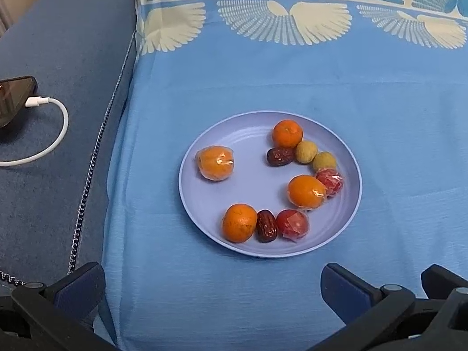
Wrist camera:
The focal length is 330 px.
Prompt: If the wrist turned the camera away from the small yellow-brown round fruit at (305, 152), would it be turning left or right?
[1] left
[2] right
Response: 1

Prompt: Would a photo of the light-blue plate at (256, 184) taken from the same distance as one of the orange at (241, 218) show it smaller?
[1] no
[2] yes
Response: 1

